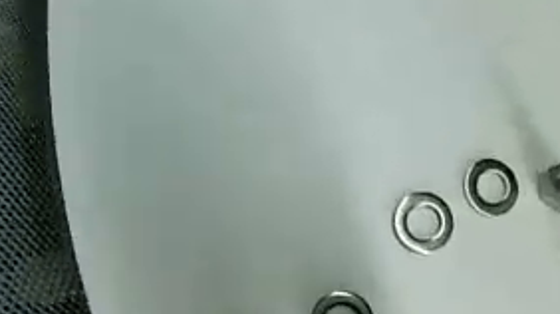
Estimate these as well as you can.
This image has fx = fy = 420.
Width-wise, the small metal washer at 414,201 comes in at 2 centimetres.
From the lens, the small metal washer at 414,201 is about 13 centimetres away.
